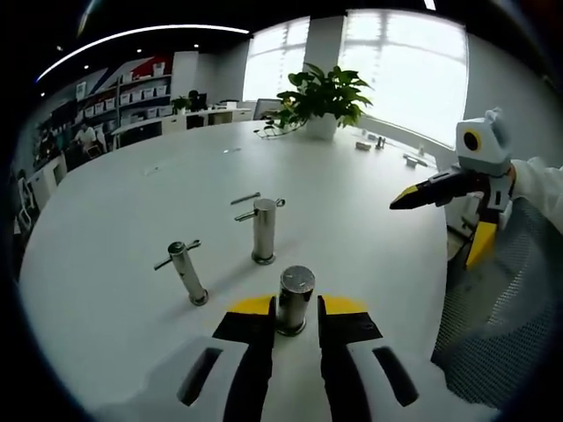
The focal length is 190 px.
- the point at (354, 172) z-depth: 17.9in.
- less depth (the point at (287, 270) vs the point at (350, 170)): The point at (287, 270).
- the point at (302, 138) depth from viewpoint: 29.3in.
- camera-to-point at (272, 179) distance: 14.0in.
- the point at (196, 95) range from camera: 105.8in.
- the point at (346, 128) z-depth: 55.6in.
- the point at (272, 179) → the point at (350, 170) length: 8.9in.
